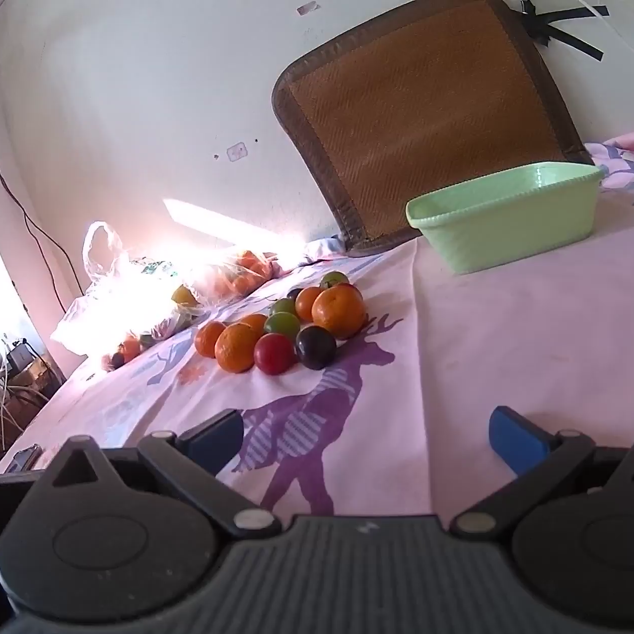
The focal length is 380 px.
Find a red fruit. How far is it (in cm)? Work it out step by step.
Pixel: (273, 355)
Endpoints: (267, 333), (280, 373)
Size in the image = √((280 - 267)² + (373 - 333)²) = 42 px
Physical size ≈ 3.0 cm
Depth = focal length · physical size / size in the image = 380 · 3.0 / 42 = 27.1 cm
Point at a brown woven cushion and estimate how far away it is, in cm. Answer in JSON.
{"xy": [436, 94], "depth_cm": 44.7}
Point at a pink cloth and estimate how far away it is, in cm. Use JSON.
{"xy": [626, 333], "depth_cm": 15.9}
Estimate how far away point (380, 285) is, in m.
0.346
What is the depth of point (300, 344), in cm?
24.9
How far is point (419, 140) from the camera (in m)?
0.482
